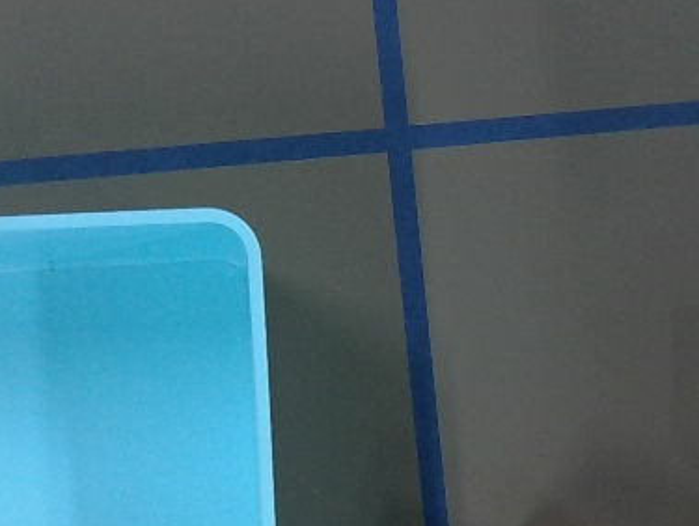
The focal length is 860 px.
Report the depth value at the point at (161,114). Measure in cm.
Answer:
35.3 cm
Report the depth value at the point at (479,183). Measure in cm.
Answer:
35.9 cm
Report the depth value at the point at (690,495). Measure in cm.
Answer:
35.9 cm
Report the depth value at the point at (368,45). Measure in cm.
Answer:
35.8 cm
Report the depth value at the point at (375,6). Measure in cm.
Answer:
35.8 cm
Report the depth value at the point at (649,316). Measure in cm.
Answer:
36.1 cm
